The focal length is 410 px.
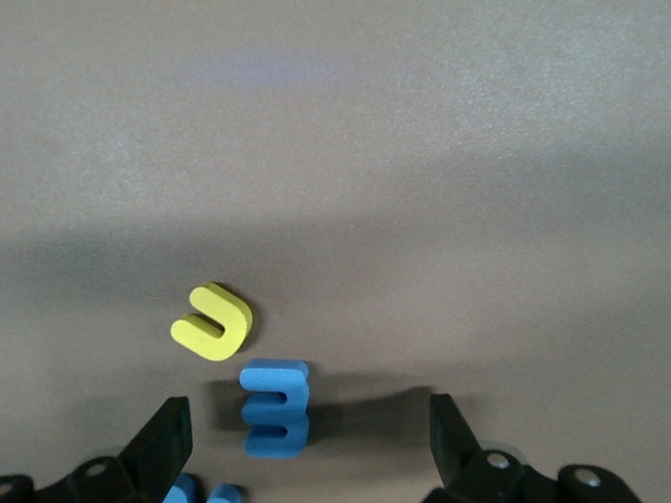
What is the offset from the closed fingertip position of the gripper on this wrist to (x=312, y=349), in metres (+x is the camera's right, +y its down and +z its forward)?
(0.001, -0.024, -0.011)

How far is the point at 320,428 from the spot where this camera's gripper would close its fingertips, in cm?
1.1

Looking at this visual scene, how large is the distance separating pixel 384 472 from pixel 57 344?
13.8 centimetres

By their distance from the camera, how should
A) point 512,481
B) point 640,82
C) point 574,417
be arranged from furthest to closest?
point 574,417 → point 640,82 → point 512,481

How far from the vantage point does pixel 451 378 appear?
152 mm

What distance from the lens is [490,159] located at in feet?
0.448

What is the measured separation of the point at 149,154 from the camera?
0.142 m

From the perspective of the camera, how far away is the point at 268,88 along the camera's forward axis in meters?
0.136

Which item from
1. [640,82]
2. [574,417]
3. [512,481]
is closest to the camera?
[512,481]

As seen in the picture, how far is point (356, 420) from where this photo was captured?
15.7cm

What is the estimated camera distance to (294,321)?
151 mm

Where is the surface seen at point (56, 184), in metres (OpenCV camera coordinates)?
(-0.102, -0.025, 0.146)

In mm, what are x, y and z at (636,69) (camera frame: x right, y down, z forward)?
(96, -59, 129)

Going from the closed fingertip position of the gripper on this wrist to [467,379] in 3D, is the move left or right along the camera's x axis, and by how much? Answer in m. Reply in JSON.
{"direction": "right", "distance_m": 0.059}

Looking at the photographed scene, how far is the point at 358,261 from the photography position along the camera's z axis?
145mm

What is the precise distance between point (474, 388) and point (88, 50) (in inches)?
7.16

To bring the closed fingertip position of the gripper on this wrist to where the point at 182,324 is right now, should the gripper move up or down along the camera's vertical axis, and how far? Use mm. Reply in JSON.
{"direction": "up", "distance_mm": 34}

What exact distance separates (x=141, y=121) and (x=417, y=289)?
114 millimetres

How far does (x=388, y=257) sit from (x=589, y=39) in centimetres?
9.5

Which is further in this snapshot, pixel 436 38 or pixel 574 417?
pixel 574 417

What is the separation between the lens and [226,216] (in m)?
0.145

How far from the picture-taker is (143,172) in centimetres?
14.3

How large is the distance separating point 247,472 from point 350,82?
0.506ft

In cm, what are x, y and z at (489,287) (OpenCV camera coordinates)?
(5.4, 1.2, 14.5)

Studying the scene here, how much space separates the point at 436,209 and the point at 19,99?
0.151 m

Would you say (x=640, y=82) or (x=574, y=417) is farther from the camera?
(x=574, y=417)
